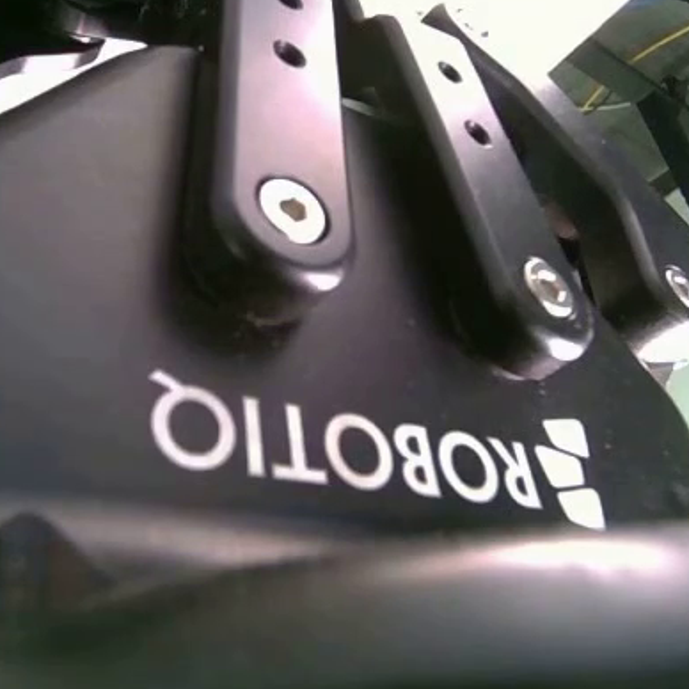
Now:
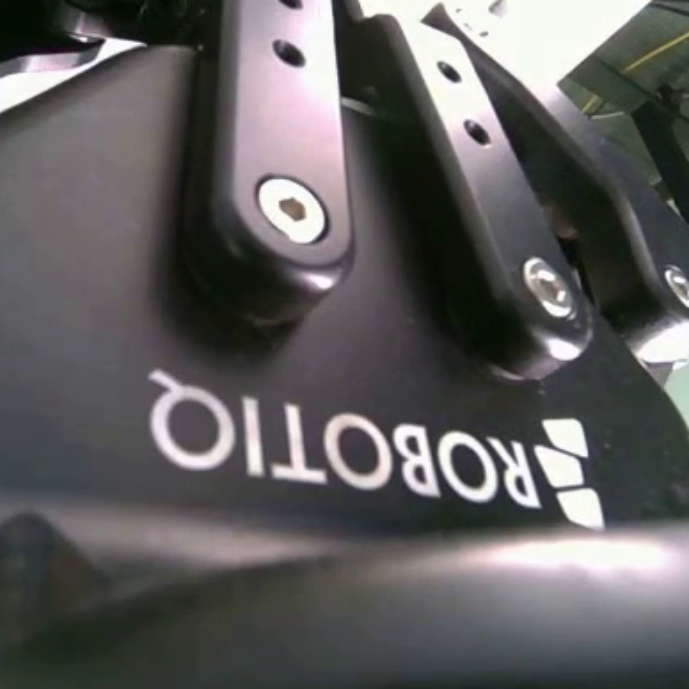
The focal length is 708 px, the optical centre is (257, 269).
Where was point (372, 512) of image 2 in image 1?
on the gripper
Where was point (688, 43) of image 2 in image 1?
out of view
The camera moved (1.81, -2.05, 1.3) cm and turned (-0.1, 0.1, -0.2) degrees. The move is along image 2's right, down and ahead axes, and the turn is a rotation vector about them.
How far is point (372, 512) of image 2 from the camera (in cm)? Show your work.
Match in image 1: it moves with the camera, so can't triangulate
Depth ≈ 6.6 cm
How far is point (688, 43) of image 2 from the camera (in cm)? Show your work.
Match in image 1: out of view, so can't triangulate
Depth ≈ 111.7 cm
